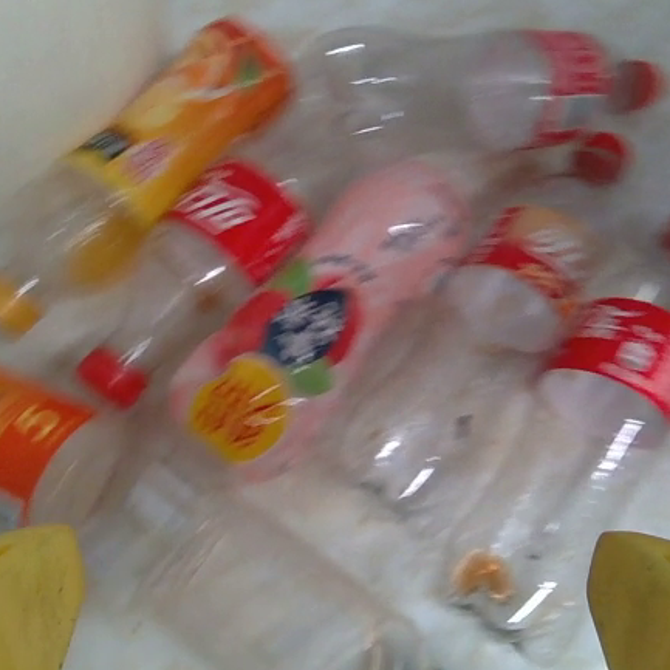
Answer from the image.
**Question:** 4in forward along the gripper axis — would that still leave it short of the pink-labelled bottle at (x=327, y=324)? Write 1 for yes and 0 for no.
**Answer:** 1

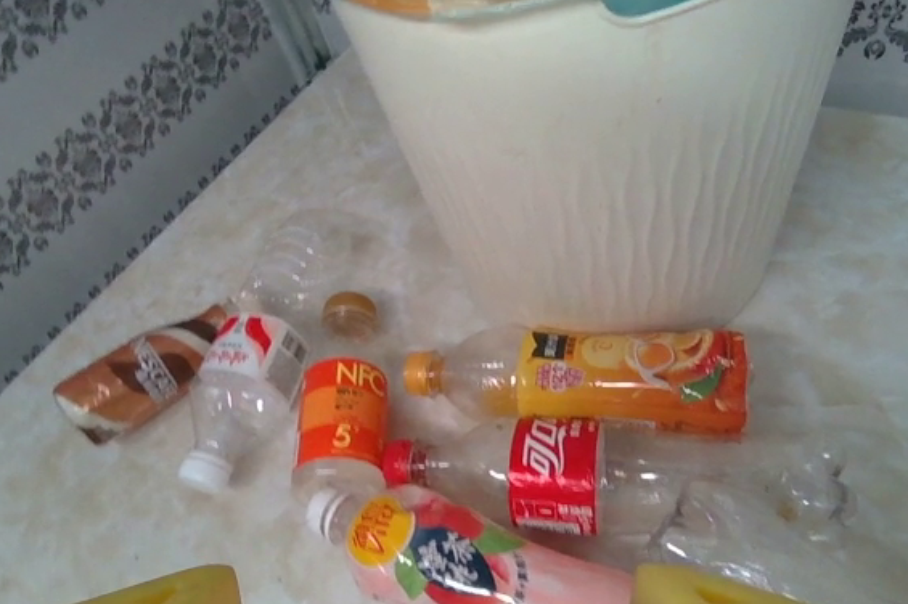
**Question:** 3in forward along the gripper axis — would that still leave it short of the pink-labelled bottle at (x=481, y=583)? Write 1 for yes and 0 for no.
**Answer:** 1

